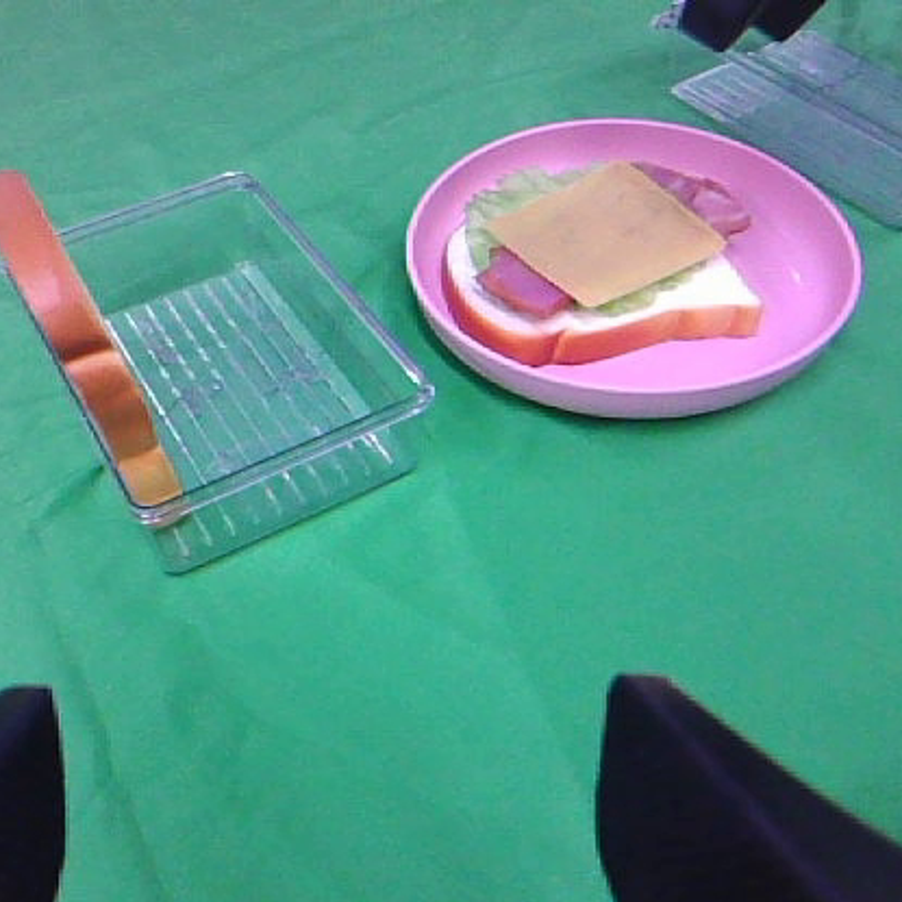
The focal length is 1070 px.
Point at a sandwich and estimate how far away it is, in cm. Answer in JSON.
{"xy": [598, 261], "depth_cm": 50.3}
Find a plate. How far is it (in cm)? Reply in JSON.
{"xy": [796, 255], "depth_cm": 53.0}
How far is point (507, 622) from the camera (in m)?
0.418
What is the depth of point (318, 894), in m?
0.355
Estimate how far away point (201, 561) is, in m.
0.444
